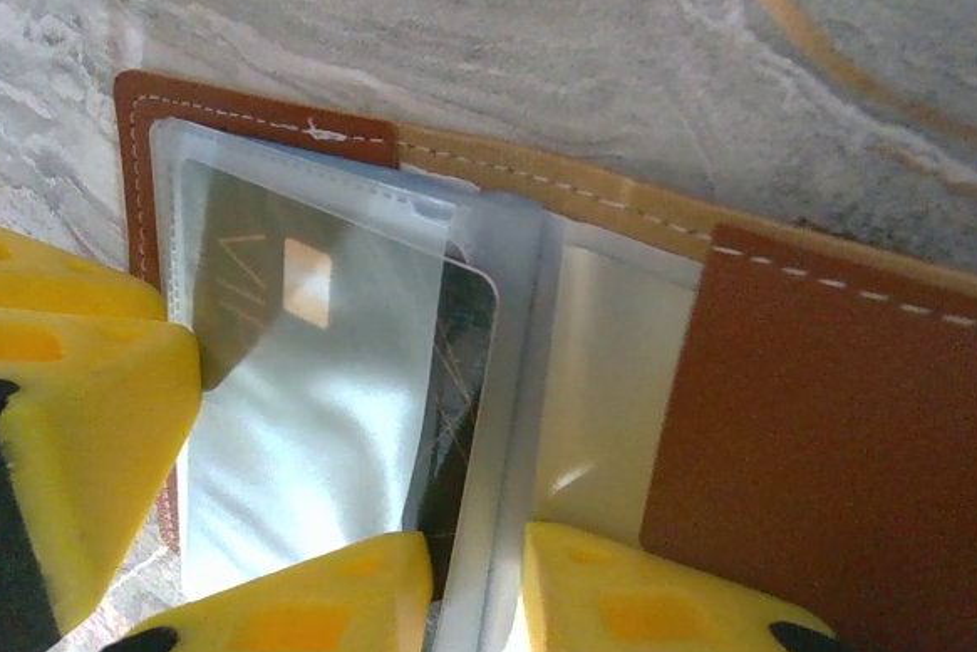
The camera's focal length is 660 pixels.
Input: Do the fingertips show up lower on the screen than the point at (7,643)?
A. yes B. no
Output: B
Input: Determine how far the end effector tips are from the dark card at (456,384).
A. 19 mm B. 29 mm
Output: B
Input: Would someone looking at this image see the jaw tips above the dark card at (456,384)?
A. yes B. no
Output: B
